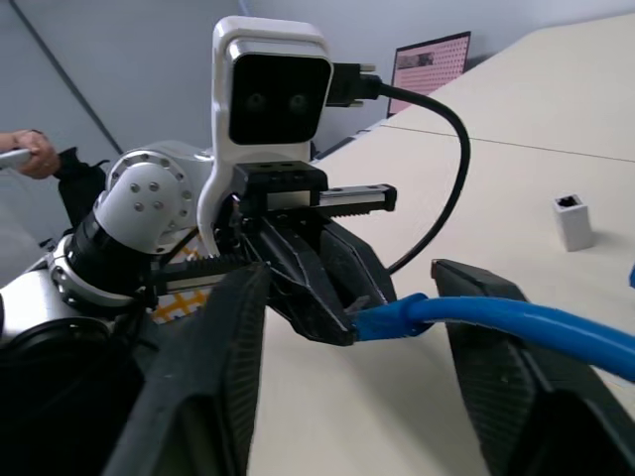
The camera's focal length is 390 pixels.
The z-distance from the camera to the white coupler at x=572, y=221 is 9.6 inches.
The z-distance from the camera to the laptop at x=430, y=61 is 35.3 inches.
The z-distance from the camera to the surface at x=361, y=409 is 9.2 inches.
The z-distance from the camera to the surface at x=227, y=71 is 5.8 inches.
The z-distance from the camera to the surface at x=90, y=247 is 9.8 inches.
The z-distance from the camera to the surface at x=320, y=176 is 6.4 inches.
